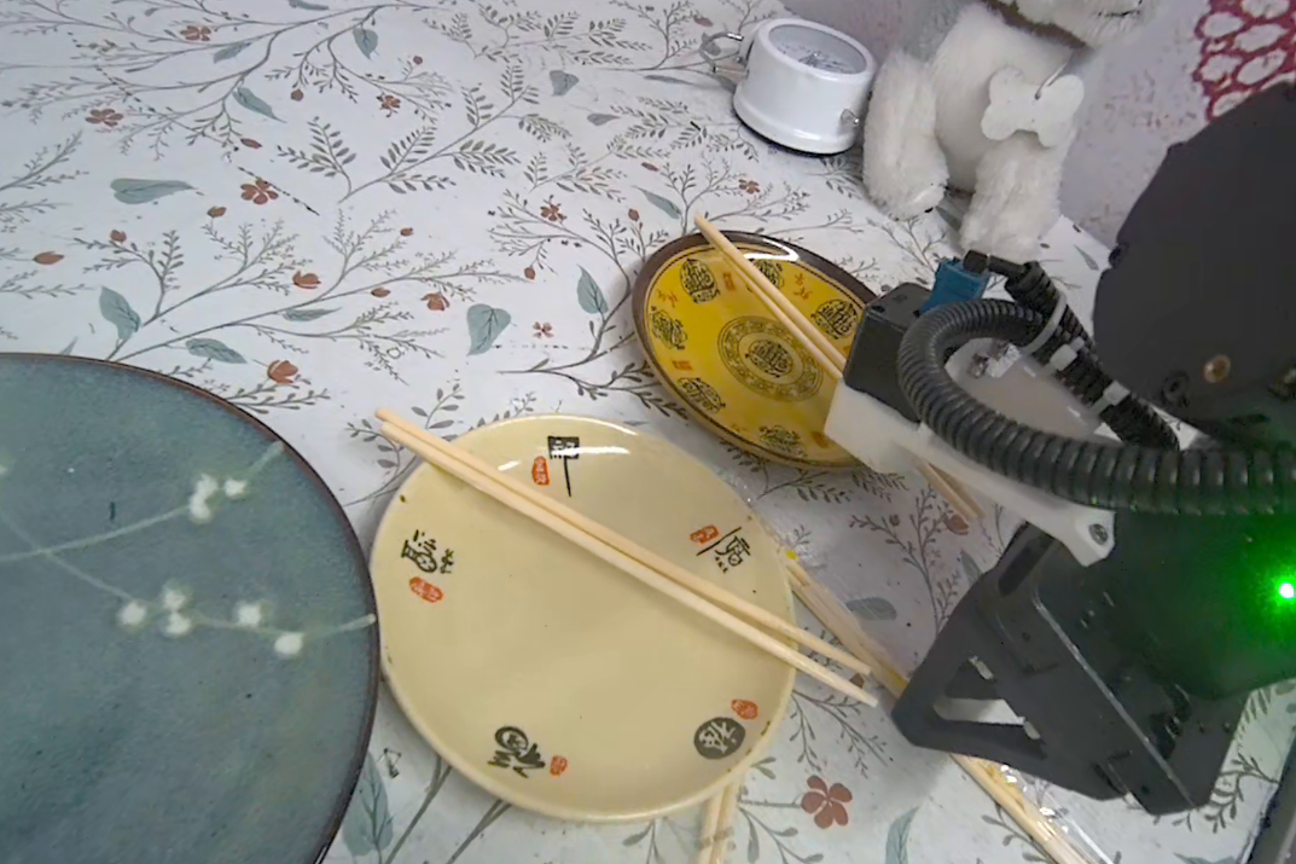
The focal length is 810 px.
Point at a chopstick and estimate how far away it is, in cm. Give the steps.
Pixel: (644, 566)
Endpoints: (379, 428), (799, 648)
Apparent span = √((799 − 379)² + (648 − 428)²) = 474 px
True span ≈ 16.6 cm
Depth = focal length × true span ÷ apparent span = 810 × 16.6 ÷ 474 = 28.4 cm
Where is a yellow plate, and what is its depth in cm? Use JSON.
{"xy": [596, 707], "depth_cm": 26.7}
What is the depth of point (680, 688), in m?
0.278
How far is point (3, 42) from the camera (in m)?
0.390
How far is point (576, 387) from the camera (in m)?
0.357
